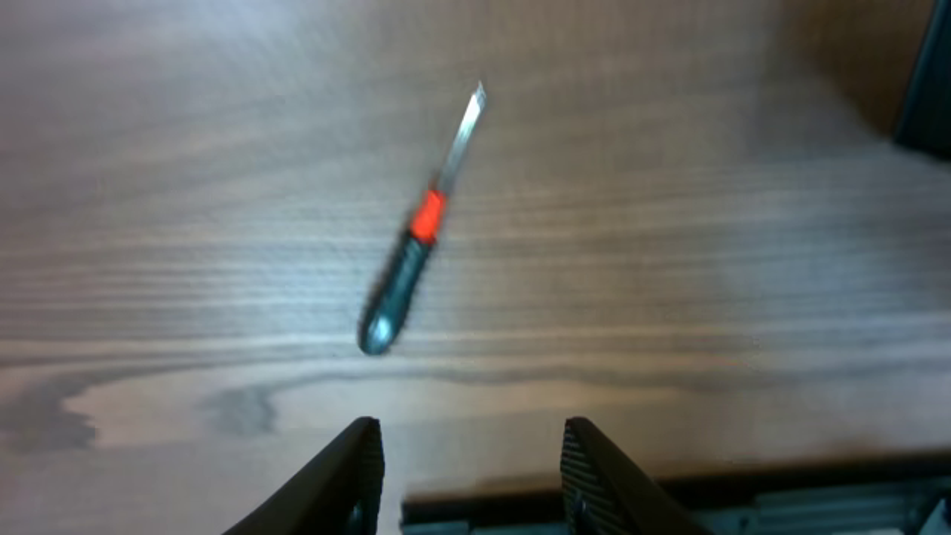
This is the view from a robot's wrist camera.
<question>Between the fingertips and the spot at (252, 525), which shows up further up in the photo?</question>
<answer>In the photo, the fingertips appear further up.</answer>
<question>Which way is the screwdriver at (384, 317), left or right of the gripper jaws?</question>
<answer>Left, as far as I can tell.</answer>
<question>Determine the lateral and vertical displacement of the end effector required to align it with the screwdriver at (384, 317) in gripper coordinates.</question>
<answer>The gripper should go 0.046 m left and 0.057 m down.</answer>
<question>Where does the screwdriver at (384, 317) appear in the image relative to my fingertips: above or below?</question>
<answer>In the image, the screwdriver at (384, 317) is above the fingertips.</answer>
